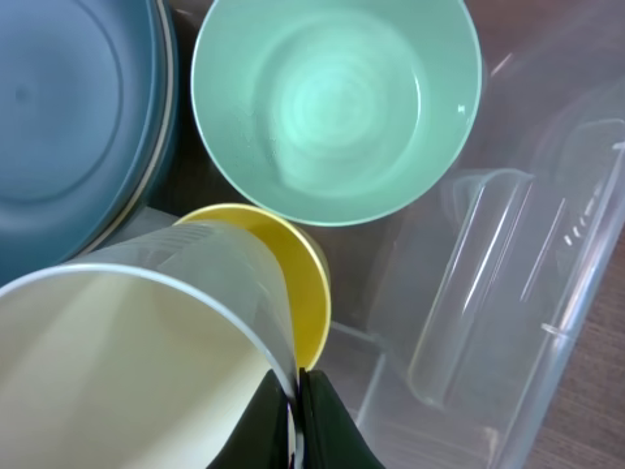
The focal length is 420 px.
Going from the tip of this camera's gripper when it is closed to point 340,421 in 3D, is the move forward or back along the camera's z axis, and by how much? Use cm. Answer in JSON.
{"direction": "back", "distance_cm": 2.8}

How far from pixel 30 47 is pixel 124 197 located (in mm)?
113

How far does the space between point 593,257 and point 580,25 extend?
0.423 feet

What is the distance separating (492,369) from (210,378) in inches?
6.82

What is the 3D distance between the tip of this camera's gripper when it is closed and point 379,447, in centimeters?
18.9

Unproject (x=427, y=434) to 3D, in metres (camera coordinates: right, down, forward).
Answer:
(0.068, 0.119, 0.251)

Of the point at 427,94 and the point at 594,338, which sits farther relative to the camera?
the point at 594,338

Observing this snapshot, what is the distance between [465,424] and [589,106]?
194 millimetres

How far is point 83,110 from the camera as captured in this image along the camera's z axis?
0.726ft

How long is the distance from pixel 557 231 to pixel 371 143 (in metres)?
0.118

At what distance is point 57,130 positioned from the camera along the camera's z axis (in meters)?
0.223

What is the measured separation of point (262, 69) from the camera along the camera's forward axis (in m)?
0.218

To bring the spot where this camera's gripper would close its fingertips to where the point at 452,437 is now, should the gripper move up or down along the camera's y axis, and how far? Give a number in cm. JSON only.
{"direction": "down", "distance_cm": 8.5}

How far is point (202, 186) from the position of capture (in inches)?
9.80

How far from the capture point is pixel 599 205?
0.238 m

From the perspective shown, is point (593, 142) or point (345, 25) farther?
point (593, 142)

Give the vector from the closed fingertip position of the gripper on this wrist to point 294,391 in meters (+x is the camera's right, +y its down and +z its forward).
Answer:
(-0.001, -0.004, -0.012)

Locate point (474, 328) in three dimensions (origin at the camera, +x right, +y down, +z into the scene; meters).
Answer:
(0.094, 0.055, 0.246)

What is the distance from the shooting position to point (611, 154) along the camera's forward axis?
0.776 feet

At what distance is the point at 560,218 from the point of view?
24.0 centimetres

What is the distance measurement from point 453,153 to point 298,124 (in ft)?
0.283

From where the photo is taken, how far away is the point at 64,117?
0.729 ft

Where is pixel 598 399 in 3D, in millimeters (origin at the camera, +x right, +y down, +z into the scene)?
(164, 95, 244)

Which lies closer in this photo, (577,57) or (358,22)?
(358,22)

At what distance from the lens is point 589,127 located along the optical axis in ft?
0.776
